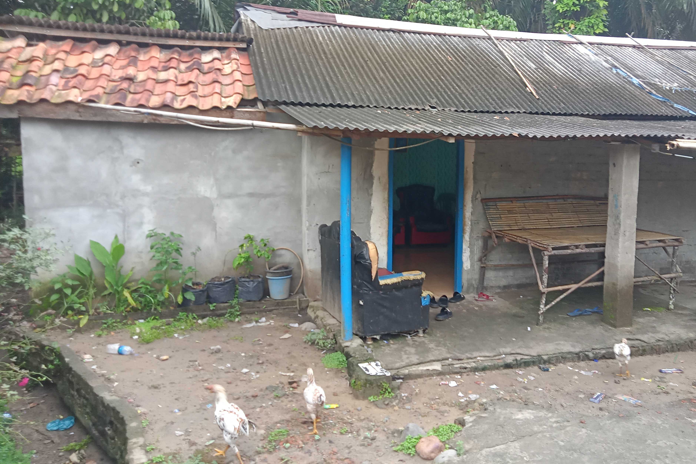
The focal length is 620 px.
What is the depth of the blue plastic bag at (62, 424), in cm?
522.0
